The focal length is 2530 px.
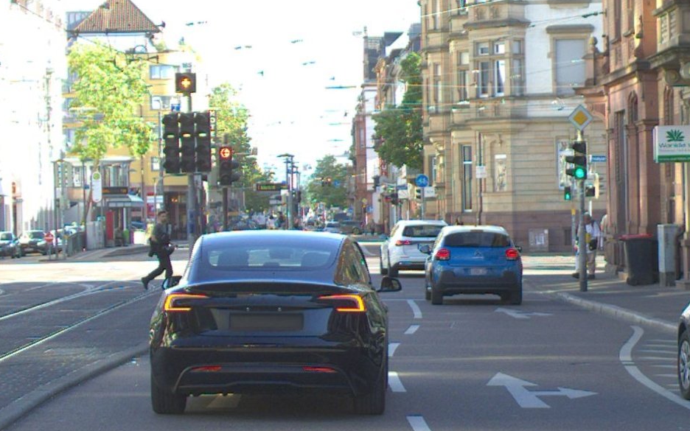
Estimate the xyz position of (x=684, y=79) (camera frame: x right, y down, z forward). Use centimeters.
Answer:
(639, -256, 4749)

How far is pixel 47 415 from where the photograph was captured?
1980 cm

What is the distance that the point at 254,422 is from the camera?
63.3ft

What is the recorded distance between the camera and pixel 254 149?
52771 mm

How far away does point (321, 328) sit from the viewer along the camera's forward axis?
728 inches

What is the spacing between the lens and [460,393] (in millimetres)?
22724

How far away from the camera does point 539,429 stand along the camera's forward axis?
18.8 m

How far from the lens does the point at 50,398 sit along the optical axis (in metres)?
20.8

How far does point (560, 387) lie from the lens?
2364 centimetres

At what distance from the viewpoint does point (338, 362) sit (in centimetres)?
1868

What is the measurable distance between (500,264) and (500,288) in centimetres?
52

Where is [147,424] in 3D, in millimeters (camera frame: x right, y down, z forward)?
(-1495, 1567, 19104)

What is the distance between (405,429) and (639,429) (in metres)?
1.77

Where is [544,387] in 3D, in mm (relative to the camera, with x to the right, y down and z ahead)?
(1878, 1605, 23720)
